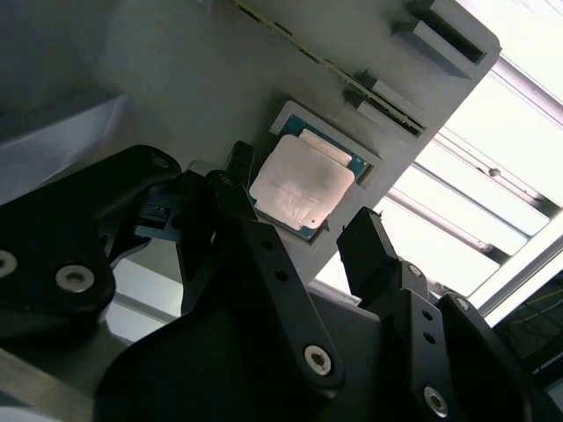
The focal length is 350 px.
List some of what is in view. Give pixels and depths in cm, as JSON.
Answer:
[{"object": "cpu", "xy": [303, 185], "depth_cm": 17.6}, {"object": "grey holder plate", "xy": [176, 79], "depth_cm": 16.7}]

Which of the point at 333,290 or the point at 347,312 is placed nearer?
the point at 347,312

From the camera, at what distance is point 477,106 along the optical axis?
0.589ft

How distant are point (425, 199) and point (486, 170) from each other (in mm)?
37

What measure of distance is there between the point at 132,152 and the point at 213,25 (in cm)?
8.7

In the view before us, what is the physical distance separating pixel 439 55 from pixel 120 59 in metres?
0.144

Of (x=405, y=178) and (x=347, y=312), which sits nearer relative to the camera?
(x=347, y=312)

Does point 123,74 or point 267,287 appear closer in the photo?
point 267,287

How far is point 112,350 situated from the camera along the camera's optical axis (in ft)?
0.200

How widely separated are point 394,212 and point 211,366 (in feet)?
0.548

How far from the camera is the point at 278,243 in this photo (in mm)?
89

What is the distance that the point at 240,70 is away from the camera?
165 millimetres

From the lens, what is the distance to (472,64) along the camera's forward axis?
142mm

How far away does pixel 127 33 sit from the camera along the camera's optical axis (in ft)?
0.519

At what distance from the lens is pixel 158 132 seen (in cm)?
17.9

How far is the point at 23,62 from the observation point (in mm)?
164

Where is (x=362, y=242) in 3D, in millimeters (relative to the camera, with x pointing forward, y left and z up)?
(137, -33, -13)

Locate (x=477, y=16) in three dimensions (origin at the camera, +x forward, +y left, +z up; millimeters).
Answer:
(160, -92, 90)
